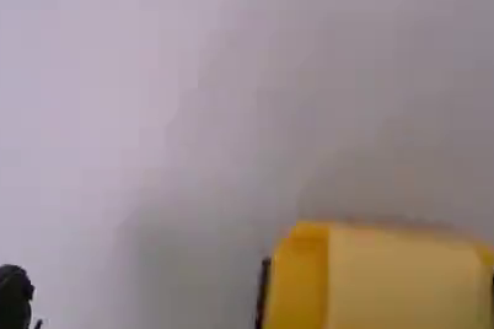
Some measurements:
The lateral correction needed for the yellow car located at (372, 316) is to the right.
